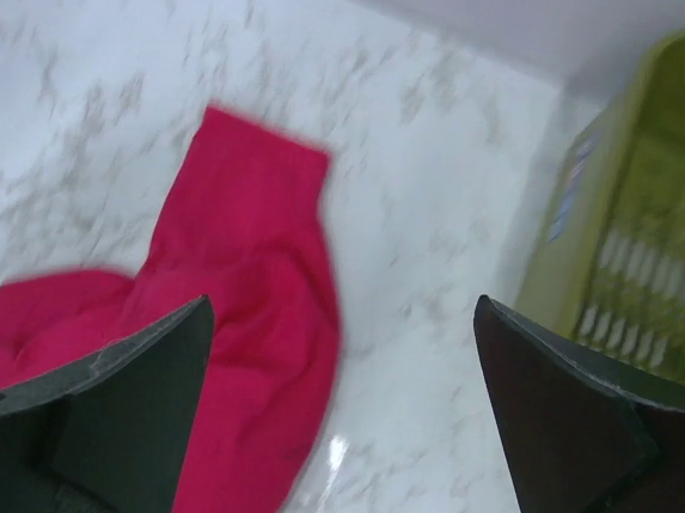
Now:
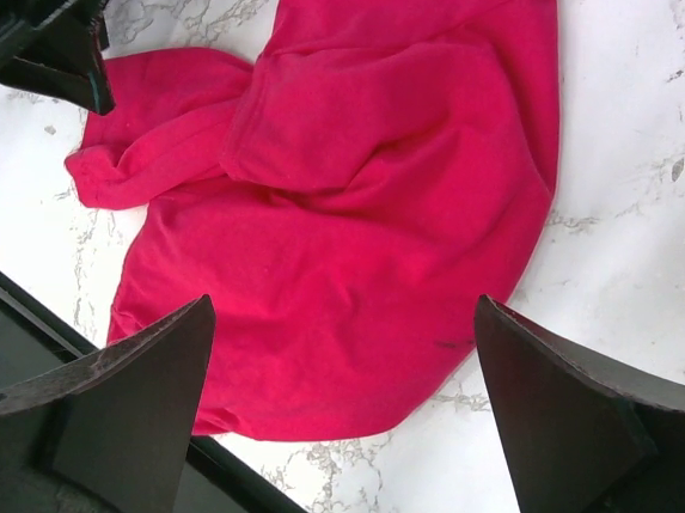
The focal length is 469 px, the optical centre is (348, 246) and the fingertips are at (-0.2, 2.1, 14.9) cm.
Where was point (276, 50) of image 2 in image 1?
[152, 266]
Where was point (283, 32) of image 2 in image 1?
[156, 255]
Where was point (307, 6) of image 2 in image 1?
[172, 239]
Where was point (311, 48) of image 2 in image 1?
[176, 263]
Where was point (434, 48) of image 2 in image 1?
[257, 258]
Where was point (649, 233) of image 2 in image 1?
[404, 353]
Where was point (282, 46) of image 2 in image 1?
[156, 263]
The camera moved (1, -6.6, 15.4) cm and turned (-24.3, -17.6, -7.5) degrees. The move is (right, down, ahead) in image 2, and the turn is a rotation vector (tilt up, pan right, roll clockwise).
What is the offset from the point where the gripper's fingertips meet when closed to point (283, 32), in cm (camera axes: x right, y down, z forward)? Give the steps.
Same point in image 1: (156, 255)
Lens distortion: small
Corrected for the turn = (156, 255) rotated by (24.3, 17.6, 7.5) degrees = (315, 34)
Shift in x = 315 − 283 = 32 px
Pixels from centre = 315 − 348 = -33 px
Depth = (focal length × move right − pixels from centre × move ahead) / shift = (469 × 1 − (-33) × 15.4) / 32 = (469 − (-508.2)) / 32 = 977.2 / 32 = 30.5 cm
Right of the camera = (x − centre x) × depth / focal length = (283 − 348) × 30.5 / 469 = -4.2 cm
Down from the camera = (y − centre y) × depth / focal length = (32 − 246) × 30.5 / 469 = -13.9 cm
Offset = (right, down, depth) − fingertips = (-4.2, -13.9, 30.5) − (-0.2, 2.1, 14.9) = (-4.0, -16.0, 15.6) cm
Would the fingertips close on that exact spot? no
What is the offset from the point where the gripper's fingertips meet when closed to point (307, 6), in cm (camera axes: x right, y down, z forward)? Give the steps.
Same point in image 1: (172, 239)
Lens distortion: small
Corrected for the turn = (172, 239) rotated by (24.3, 17.6, 7.5) degrees = (331, 17)
Shift in x = 331 − 307 = 24 px
Pixels from centre = 331 − 348 = -17 px
Depth = (focal length × move right − pixels from centre × move ahead) / shift = (469 × 1 − (-17) × 15.4) / 24 = (469 − (-261.8)) / 24 = 730.8 / 24 = 30.4 cm
Right of the camera = (x − centre x) × depth / focal length = (307 − 348) × 30.4 / 469 = -2.7 cm
Down from the camera = (y − centre y) × depth / focal length = (6 − 246) × 30.4 / 469 = -15.6 cm
Offset = (right, down, depth) − fingertips = (-2.7, -15.6, 30.4) − (-0.2, 2.1, 14.9) = (-2.5, -17.7, 15.5) cm
Would the fingertips close on that exact spot? no
